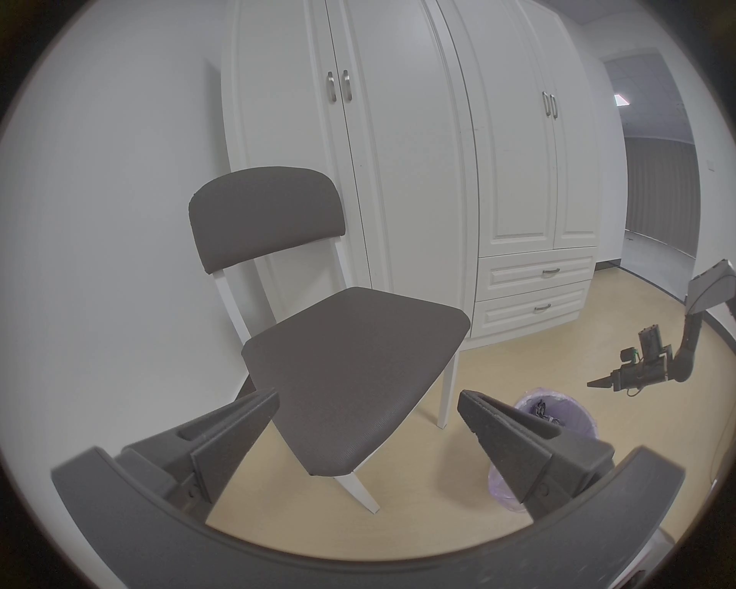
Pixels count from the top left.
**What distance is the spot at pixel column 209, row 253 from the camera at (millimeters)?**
333

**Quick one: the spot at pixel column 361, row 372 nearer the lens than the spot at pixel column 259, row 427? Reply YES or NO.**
NO

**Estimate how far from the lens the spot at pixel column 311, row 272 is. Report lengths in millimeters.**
667

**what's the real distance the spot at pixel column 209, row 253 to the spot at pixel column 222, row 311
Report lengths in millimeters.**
481

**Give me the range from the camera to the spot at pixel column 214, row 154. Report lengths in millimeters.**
642

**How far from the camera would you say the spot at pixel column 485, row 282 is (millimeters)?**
700

